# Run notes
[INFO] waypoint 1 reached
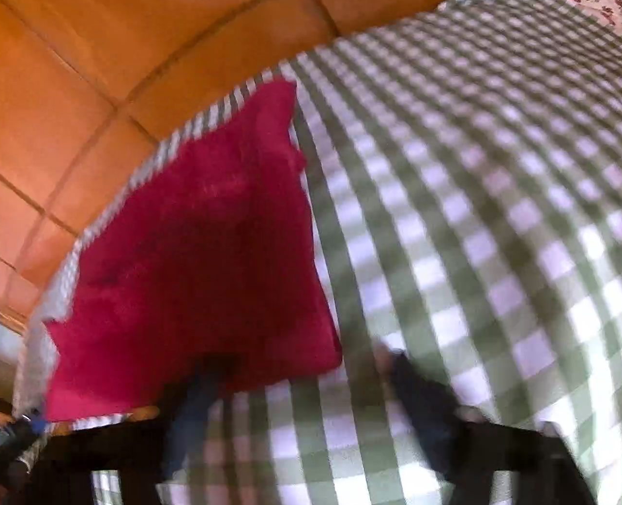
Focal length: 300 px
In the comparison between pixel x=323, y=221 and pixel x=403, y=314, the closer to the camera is pixel x=403, y=314.
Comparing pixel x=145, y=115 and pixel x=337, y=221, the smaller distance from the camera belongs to pixel x=337, y=221.
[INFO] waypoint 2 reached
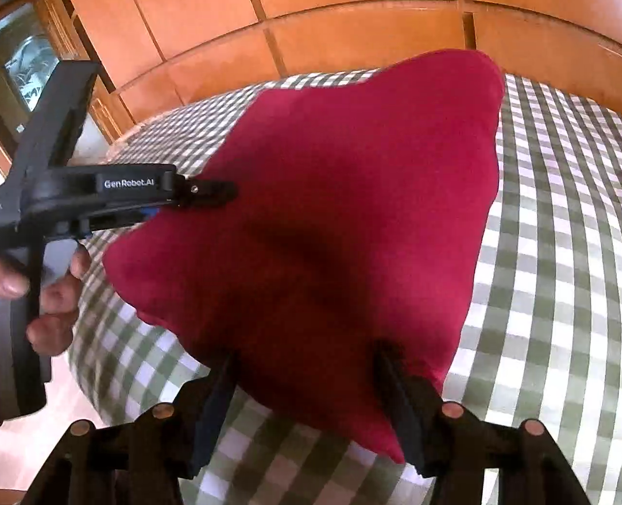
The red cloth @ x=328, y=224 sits 143 mm from the camera.
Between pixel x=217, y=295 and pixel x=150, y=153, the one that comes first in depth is pixel x=217, y=295.
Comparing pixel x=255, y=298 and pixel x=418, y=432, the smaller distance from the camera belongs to pixel x=418, y=432.
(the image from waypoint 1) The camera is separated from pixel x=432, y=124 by 213 mm.
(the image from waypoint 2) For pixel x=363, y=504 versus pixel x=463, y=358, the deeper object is pixel x=463, y=358.
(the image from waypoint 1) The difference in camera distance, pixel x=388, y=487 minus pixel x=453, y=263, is -47 mm.
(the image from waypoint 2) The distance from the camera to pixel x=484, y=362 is 129 mm.
